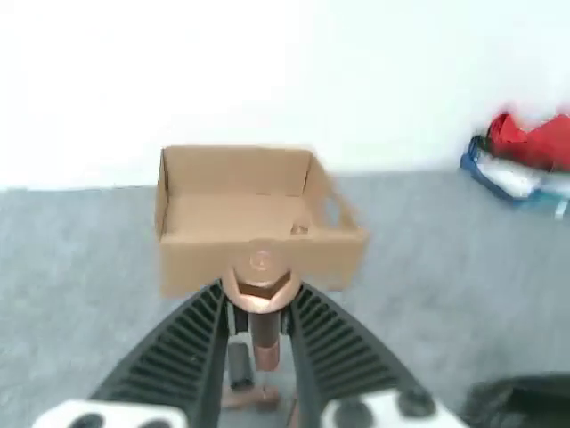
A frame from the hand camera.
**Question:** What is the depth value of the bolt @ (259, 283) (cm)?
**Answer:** Around 11.0cm.

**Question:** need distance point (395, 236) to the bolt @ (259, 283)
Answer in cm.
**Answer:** Estimated: 34.8cm.

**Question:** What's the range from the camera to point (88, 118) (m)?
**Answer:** It's roughly 0.467m from the lens.

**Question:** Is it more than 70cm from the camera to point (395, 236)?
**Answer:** No

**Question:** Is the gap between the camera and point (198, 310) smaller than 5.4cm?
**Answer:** No

